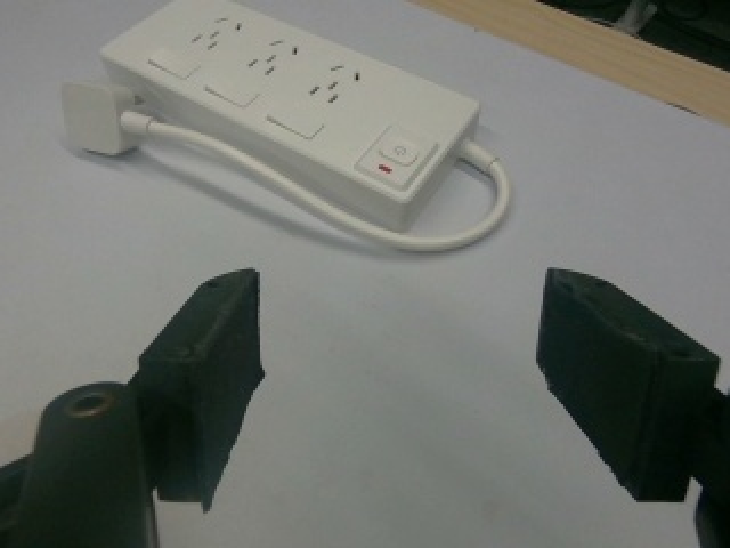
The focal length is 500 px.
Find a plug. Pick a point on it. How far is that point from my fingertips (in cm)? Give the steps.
Where the fingertips would meet: at (394, 302), depth ≈ 11.2 cm
Plug: at (94, 101), depth ≈ 25.8 cm
Forward = object depth − fingertip depth = 25.8 − 11.2 = 14.6 cm
Right of the fingertips ≈ -14.5 cm
Down from the fingertips ≈ -9.6 cm
Straight-line distance = √(forward² + right² + down²) = √(14.6² + (-14.5)² + (-9.6)²) = 22.7 cm
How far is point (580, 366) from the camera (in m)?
0.087
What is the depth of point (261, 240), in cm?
24.9
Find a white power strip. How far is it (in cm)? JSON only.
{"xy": [347, 122], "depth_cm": 26.0}
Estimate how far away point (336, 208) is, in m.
0.239
